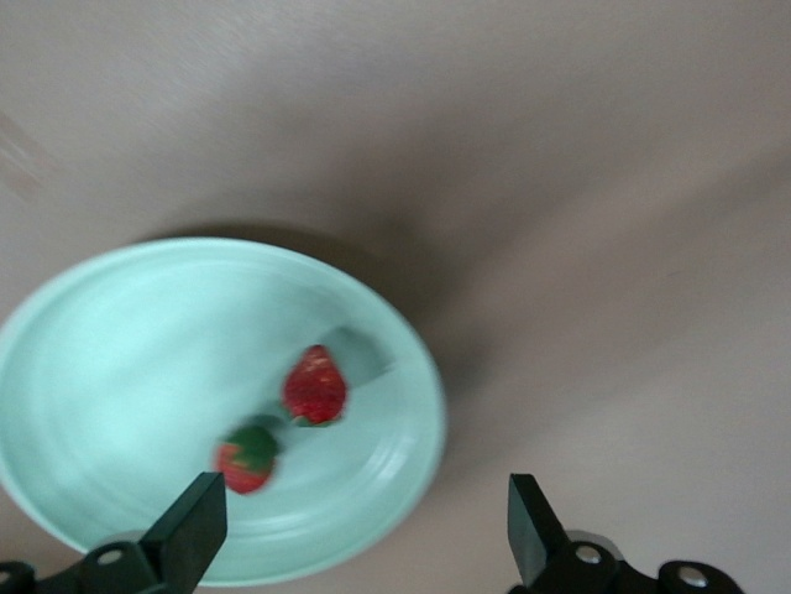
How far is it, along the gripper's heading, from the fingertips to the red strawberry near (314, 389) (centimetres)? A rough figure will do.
5 centimetres from the fingertips.
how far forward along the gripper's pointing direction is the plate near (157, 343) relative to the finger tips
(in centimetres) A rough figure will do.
6 centimetres.
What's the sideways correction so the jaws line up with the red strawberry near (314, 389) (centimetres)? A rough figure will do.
About 3 centimetres left.
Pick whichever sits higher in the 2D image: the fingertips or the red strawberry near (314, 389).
In the 2D image, the red strawberry near (314, 389) appears higher than the fingertips.
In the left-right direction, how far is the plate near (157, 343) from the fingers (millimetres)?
99 millimetres left, approximately.
